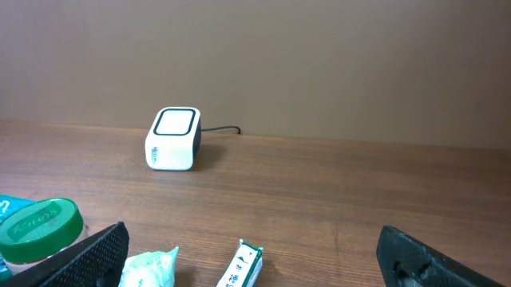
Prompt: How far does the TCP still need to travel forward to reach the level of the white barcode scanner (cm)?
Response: Estimated 36.4 centimeters.

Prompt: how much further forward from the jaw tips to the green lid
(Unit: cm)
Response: Around 11.2 centimeters to go.

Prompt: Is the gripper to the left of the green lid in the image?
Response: No

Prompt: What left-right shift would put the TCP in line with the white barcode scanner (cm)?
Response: I'd say 15.1 centimeters to the left.

